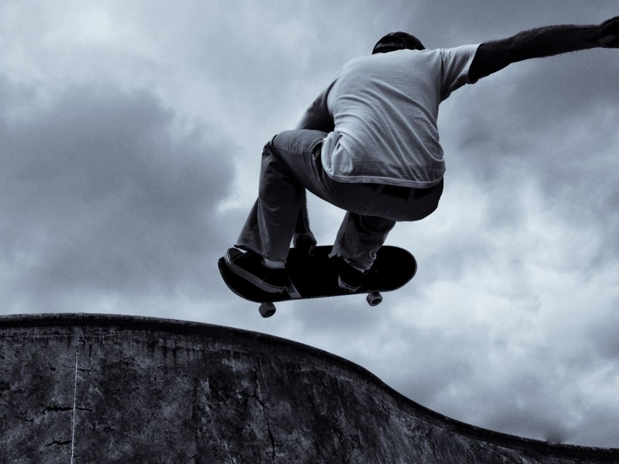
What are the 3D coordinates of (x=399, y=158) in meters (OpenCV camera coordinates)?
(0.35, -0.28, 3.09)

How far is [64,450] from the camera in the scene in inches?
289

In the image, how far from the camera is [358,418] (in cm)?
954

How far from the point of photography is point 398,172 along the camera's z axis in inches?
121

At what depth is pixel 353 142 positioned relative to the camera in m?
3.04

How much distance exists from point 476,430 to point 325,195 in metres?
9.34

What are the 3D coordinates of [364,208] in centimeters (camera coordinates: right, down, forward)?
(22, -10, 327)

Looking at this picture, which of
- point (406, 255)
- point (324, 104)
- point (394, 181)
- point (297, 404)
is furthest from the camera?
point (297, 404)

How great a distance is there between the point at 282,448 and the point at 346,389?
1624mm

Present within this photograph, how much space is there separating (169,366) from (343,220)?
5.06m

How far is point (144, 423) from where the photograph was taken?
7815 millimetres

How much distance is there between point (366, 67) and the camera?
337 centimetres

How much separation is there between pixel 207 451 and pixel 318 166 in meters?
5.35

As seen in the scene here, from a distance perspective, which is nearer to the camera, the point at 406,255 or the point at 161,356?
the point at 406,255

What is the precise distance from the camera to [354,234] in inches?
150

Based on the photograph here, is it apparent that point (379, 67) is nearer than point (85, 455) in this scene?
Yes

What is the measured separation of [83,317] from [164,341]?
35.3 inches

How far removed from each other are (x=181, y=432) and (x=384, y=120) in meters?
5.57

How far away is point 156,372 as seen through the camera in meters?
8.27

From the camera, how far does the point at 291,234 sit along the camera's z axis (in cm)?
365

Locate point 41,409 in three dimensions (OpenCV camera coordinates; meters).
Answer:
(-2.55, 1.69, 7.57)

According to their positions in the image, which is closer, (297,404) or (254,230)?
(254,230)

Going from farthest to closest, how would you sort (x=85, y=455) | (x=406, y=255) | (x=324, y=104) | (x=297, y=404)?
(x=297, y=404) → (x=85, y=455) → (x=406, y=255) → (x=324, y=104)
